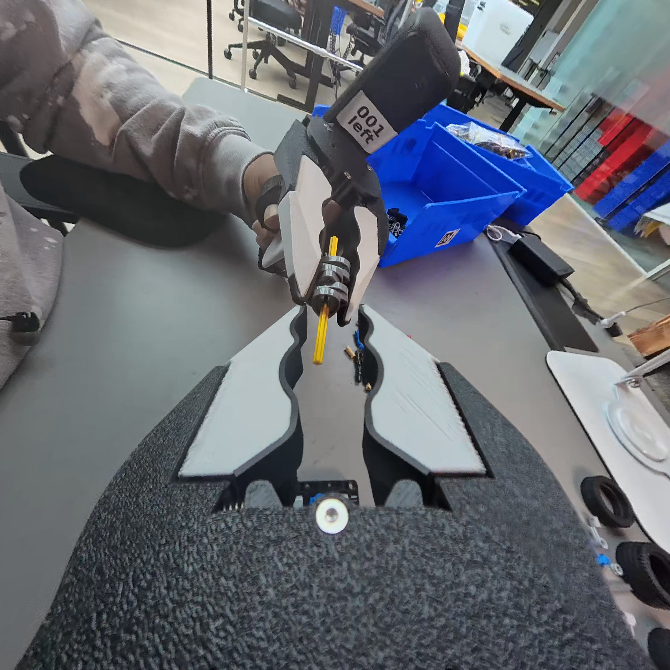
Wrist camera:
Has point column 169, row 24 got more than 16 feet of space between it and the camera? Write 1 for yes and 0 for no.
0
If I'm looking through this camera, how far away is point column 325, row 10? I need it in feet.
6.7
Camera distance of point column 220, row 14? I need it in feet.
10.3
Depth to point column 666, row 613, please. I need it in feet.
0.8
